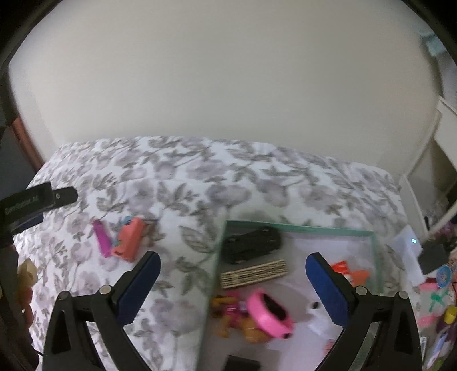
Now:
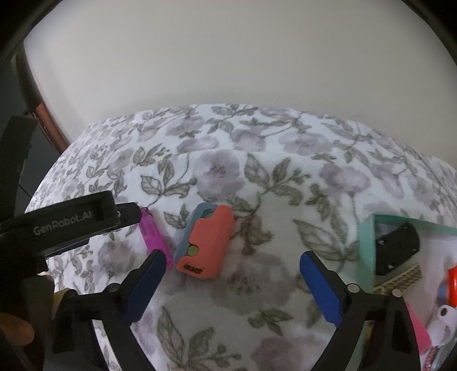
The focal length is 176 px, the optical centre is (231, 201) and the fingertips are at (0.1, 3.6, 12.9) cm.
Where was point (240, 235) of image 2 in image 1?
[147, 235]
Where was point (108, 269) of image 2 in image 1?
[77, 260]
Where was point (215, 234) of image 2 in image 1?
[130, 234]
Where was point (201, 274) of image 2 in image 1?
[122, 256]
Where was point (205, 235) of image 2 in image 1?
[125, 235]
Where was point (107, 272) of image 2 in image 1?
[76, 262]
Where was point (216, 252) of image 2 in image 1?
[131, 244]
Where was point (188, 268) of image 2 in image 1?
[116, 253]
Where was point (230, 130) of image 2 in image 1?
[156, 161]
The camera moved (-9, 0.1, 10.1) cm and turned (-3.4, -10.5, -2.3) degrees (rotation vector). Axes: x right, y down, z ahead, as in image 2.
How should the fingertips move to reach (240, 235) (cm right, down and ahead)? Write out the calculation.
In image 1: (147, 235)
Lens distortion: too large to triangulate
Depth ≈ 16.1 cm
Right of the camera = (x - centre x) · depth / focal length = (240 - 231) · 16.1 / 176 = 0.8 cm
Down from the camera = (y - centre y) · depth / focal length = (235 - 201) · 16.1 / 176 = 3.1 cm
Offset = (right, down, depth) - fingertips = (0.8, 3.1, 16.1) - (0.1, 3.6, 12.9) = (0.7, -0.5, 3.2) cm
If I closed now, would that point be between the fingertips? no
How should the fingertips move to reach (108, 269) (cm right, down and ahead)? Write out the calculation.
In image 1: (77, 260)
Lens distortion: too large to triangulate
Depth ≈ 15.6 cm
Right of the camera ≈ -14.3 cm
Down from the camera ≈ 7.9 cm
Offset = (right, down, depth) - fingertips = (-14.3, 7.9, 15.6) - (0.1, 3.6, 12.9) = (-14.4, 4.3, 2.7) cm
If I closed now, would that point be between the fingertips? no
